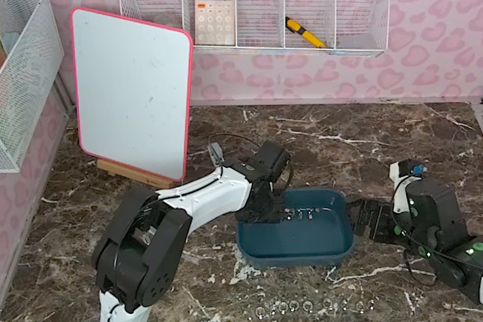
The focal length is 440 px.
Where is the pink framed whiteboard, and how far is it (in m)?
(125, 93), 1.360 m
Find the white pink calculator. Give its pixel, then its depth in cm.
(215, 6), 96.4 cm
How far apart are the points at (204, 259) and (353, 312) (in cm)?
32.4
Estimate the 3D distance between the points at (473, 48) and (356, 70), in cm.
30.0
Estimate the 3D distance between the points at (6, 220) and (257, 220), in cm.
57.2
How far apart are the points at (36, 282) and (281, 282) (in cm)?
50.7
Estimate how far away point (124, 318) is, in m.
0.563
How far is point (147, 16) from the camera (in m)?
1.028
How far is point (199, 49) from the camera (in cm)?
98.1
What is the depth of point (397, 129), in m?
1.177
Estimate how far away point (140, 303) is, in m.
0.539
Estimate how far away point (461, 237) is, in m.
0.636
